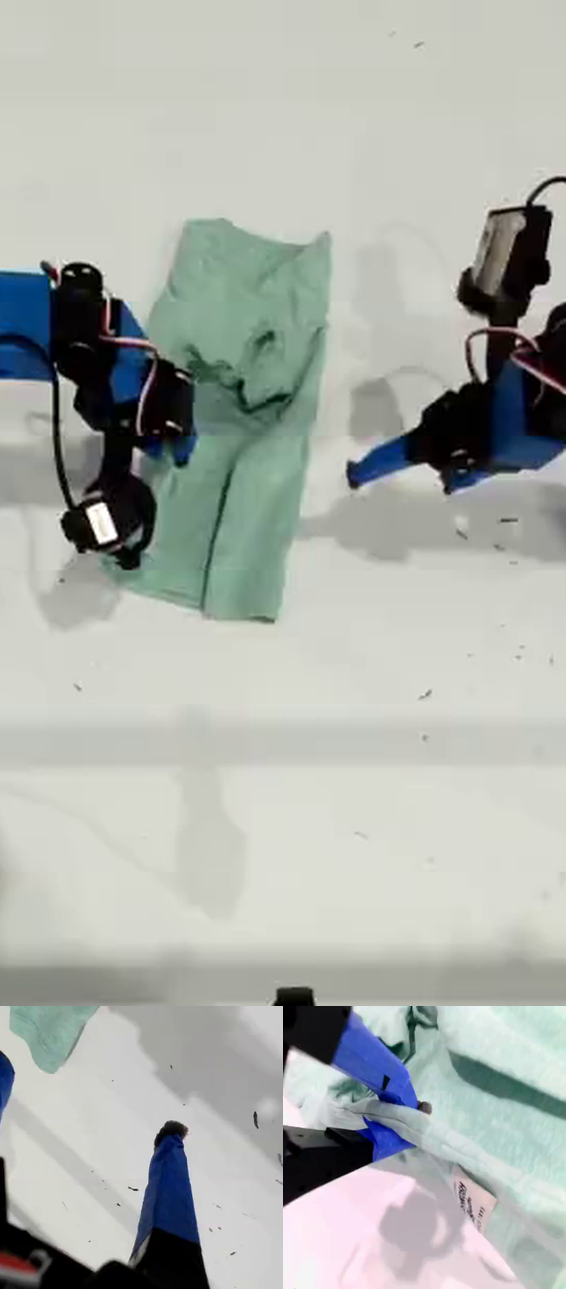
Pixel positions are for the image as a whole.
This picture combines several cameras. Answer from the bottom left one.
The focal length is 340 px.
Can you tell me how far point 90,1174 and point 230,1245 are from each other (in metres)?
0.139

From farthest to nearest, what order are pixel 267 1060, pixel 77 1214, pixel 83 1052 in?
pixel 77 1214 → pixel 83 1052 → pixel 267 1060

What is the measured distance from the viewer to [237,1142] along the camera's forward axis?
0.212 metres

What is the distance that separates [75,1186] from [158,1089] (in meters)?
0.158

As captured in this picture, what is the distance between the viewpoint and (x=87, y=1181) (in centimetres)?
32.3

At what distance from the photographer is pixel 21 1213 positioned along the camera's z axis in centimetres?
43.1

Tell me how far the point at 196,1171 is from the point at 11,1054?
194mm

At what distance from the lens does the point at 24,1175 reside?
1.259 ft

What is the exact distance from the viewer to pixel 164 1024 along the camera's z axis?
0.204m

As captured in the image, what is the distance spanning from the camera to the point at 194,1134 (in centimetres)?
22.5

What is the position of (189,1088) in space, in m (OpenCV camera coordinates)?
(0.030, -0.037, 0.212)

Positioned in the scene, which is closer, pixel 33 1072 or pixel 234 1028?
pixel 234 1028

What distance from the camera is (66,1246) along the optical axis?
40.1 centimetres

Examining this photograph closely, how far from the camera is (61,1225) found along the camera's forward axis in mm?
388

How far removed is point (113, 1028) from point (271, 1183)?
5.65 inches

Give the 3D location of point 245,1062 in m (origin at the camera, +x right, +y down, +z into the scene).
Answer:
(0.057, -0.047, 0.187)

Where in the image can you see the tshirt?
[48, 1019]
